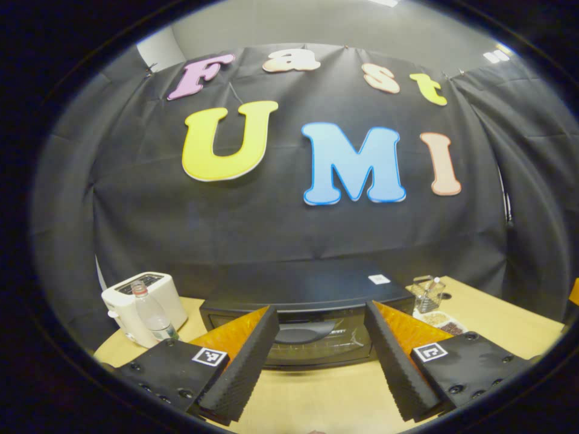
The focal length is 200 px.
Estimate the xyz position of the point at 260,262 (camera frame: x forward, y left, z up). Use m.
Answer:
(0.592, 0.093, -0.162)

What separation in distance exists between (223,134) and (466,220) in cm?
106.5

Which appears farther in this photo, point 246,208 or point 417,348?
point 246,208

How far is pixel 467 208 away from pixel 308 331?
864 millimetres

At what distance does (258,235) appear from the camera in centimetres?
58.8

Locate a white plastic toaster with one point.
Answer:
(128, 314)

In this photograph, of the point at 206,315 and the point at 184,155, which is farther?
the point at 184,155

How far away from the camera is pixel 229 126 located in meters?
0.604

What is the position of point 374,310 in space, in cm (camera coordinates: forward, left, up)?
(11.6, -6.1, -7.8)

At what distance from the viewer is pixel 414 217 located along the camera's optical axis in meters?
0.580

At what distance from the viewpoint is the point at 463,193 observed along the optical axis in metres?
0.583

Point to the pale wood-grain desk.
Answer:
(327,401)

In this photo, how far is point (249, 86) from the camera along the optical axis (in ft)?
2.032

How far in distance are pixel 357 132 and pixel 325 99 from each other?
0.203 m

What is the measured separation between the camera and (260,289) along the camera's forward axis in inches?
12.46

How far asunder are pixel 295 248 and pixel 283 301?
32.2 cm

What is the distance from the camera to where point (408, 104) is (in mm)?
606

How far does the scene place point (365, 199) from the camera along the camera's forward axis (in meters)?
0.586

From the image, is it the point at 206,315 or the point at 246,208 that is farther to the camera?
the point at 246,208
